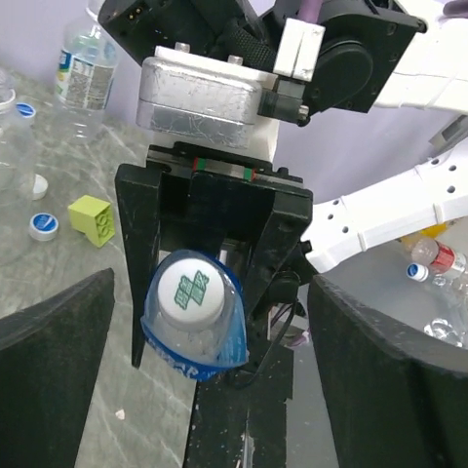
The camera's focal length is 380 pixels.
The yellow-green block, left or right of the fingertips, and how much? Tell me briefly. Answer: Just about 14.9 cm to the left.
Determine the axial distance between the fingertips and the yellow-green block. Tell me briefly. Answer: 21.0 cm ahead.
